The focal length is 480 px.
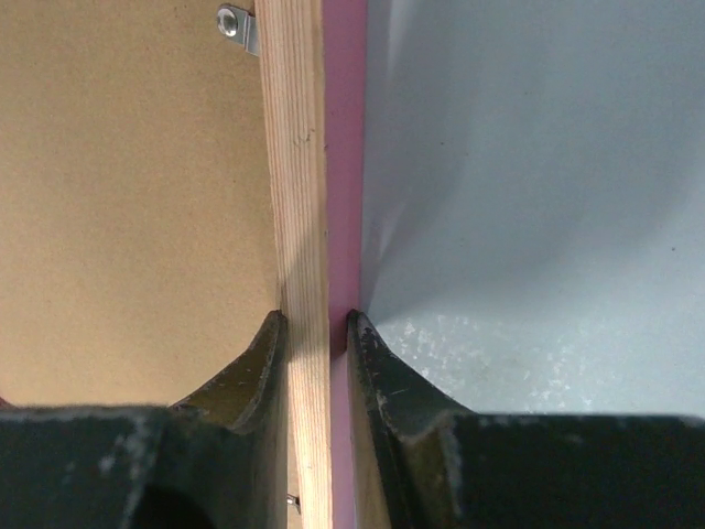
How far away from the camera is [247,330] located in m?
0.169

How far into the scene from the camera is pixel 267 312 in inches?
6.22

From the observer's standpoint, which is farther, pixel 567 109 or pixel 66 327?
pixel 66 327

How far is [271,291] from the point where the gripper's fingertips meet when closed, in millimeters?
19

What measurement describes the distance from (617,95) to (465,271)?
0.051 meters

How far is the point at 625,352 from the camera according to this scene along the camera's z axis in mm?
115

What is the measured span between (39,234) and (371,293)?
6.65 inches

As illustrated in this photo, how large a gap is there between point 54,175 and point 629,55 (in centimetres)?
19.4

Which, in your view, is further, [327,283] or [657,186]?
[327,283]

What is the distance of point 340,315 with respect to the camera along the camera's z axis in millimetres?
137

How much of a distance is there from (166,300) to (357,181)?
10.5 centimetres

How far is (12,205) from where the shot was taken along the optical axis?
210mm

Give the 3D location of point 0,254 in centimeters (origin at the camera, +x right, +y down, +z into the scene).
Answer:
(-19.1, -0.6, 24.4)

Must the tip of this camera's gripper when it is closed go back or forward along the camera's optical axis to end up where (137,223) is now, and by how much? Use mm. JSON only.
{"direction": "forward", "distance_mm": 22}

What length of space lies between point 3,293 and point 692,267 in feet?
1.073

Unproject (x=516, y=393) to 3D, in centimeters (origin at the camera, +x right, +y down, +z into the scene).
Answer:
(4.6, 3.7, 13.6)

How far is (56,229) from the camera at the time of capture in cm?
20.2

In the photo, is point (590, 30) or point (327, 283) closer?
point (590, 30)

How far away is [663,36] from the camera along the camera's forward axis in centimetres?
8.3

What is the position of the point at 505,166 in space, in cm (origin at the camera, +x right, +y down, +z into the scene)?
(3.3, -2.1, 10.6)

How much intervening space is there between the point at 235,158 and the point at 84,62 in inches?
2.48

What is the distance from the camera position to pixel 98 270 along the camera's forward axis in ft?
0.661

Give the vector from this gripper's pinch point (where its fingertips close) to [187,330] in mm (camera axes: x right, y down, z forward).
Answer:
(-58, 9, 40)

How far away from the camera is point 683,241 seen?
3.84 inches

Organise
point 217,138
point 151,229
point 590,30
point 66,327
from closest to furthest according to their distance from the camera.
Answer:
1. point 590,30
2. point 217,138
3. point 151,229
4. point 66,327

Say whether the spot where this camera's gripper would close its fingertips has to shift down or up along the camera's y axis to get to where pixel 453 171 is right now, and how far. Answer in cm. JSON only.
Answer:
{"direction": "up", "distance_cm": 3.9}

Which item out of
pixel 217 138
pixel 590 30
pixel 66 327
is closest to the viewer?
pixel 590 30
